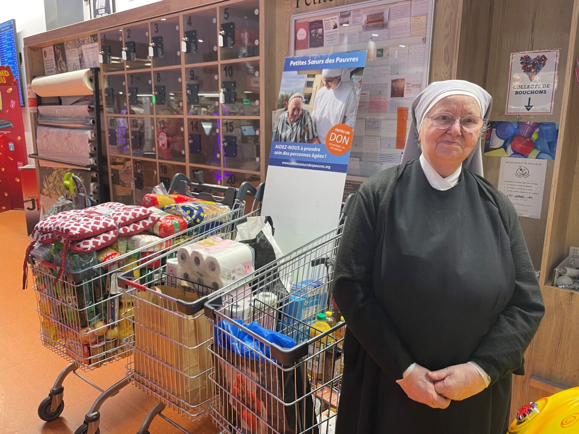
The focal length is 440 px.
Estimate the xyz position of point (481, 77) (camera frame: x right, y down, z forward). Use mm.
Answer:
(1007, -732, 2314)

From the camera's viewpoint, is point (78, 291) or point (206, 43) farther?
point (206, 43)

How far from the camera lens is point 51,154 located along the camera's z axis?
5035mm

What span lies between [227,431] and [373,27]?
209cm

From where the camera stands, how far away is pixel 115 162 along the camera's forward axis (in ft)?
13.9

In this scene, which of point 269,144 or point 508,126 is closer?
point 508,126

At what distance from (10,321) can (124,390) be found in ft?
4.64

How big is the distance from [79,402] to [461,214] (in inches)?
91.3

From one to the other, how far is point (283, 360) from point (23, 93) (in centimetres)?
807

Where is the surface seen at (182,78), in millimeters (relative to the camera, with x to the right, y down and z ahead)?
(-821, -1062, 3393)

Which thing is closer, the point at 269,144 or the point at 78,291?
the point at 78,291

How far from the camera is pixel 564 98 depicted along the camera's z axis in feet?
5.95

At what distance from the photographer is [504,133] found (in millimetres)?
2316

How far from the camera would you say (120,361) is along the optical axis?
9.52 feet

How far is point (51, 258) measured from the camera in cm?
190

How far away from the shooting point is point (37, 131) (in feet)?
17.2

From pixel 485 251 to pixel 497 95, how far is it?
1.45 metres

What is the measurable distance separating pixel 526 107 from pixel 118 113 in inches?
134

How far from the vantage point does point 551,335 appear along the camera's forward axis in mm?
1961

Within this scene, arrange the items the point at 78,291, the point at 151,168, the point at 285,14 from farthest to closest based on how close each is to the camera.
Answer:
the point at 151,168, the point at 285,14, the point at 78,291

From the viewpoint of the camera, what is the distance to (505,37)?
7.43 ft

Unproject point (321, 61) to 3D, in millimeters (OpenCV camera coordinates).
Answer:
(171, -825, 2342)

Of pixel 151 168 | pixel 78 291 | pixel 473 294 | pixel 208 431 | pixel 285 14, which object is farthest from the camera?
pixel 151 168
